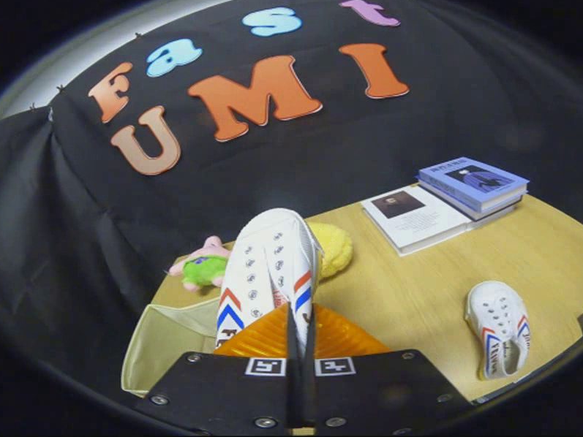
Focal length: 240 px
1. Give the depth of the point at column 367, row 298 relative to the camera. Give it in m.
0.382 meters.
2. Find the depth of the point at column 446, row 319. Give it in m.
0.272 meters.
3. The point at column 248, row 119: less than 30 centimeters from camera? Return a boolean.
False
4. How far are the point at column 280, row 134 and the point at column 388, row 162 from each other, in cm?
38.4 centimeters.
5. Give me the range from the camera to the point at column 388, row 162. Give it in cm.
77.0 centimeters.
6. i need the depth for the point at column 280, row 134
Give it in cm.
72.3 centimeters.
